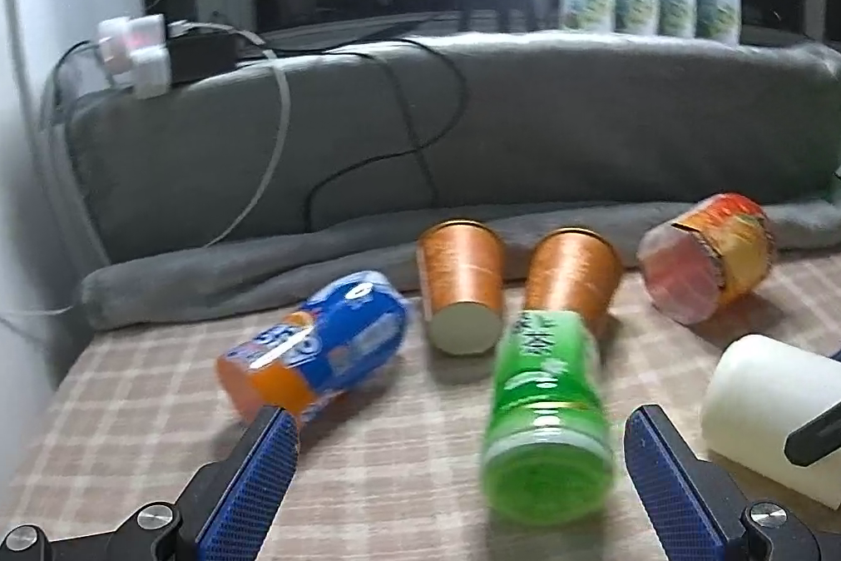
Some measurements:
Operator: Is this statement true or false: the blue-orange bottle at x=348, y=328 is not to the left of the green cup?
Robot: False
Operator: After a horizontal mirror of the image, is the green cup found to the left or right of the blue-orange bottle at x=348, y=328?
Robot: Left
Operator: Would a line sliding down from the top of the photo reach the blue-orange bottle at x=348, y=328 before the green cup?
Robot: Yes
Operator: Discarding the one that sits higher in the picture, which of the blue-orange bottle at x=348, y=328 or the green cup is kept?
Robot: The green cup
